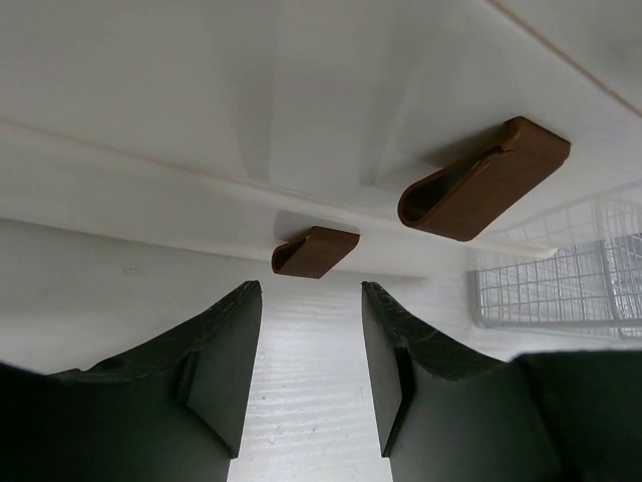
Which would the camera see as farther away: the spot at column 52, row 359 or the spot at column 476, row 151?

That would be the spot at column 52, row 359.

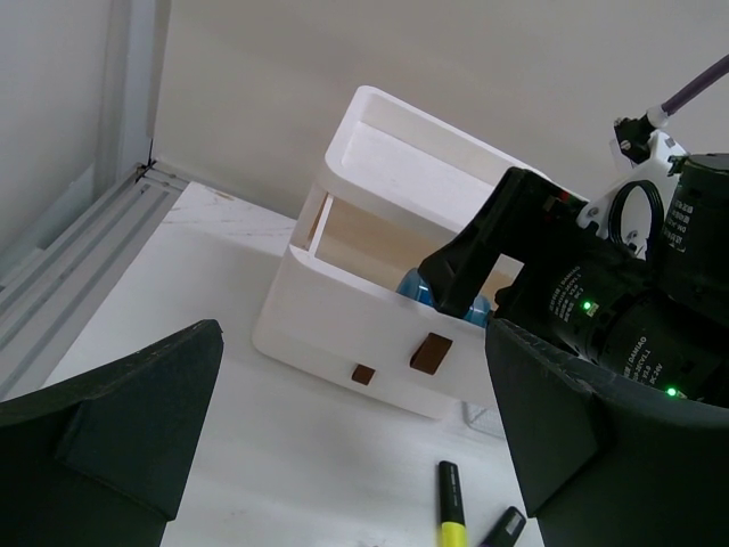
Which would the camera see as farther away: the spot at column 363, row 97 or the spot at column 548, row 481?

That would be the spot at column 363, row 97.

